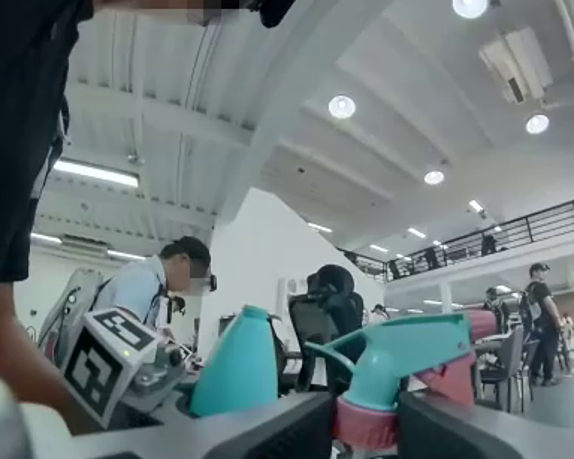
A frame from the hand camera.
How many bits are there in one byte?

Eight bits

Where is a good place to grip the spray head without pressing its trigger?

Around the collar at its base

So how far is the surface at (550,213) from the bottle located at (235,364)?

6.58m.

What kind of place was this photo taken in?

It was taken in a large indoor hall with a high white ceiling and an upper walkway.

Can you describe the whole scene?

A teal and pink spray head stands out in the foreground near dark gripper fingers, with a teal cone-shaped object beside it. To the left is a cube with black and white marker patterns, and a person in a dark cap and light shirt is behind it. Further back are office chairs, more people and a railed upper level under bright ceiling lights.

The surface at (362,112) is less than 4.1m from camera, true? Answer yes or no.

No.

So how far away from us is the bottle located at (235,364) in this picture?

0.18m.

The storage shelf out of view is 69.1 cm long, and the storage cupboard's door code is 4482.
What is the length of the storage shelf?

69.1 cm

